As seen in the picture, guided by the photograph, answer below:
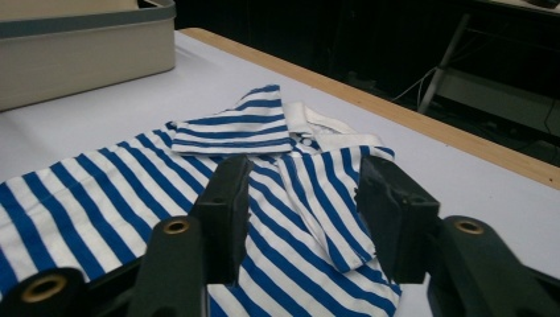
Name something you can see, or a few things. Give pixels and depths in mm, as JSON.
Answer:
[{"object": "striped cloth", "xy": [297, 192], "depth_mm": 248}]

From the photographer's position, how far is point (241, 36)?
5.225ft

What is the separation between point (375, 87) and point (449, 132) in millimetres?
1626

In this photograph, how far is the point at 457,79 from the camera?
1.447 metres

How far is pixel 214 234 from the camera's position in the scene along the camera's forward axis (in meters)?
0.071

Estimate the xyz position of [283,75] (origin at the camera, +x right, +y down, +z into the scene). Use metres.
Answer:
(0.006, -0.130, 0.455)

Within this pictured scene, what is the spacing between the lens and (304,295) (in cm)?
18.3

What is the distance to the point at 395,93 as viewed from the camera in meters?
1.801

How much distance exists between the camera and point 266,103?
0.319 metres

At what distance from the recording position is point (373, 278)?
0.645 ft

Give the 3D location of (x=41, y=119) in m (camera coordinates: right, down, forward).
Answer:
(-0.251, -0.041, 0.301)

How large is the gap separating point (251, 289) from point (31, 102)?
1.070 ft

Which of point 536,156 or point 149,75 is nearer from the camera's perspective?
point 149,75

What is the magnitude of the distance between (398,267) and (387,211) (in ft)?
0.046

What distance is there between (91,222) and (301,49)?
5.005 ft

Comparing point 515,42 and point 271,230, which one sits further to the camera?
point 515,42

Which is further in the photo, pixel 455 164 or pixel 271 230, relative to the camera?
pixel 455 164

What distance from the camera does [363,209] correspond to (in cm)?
9.6
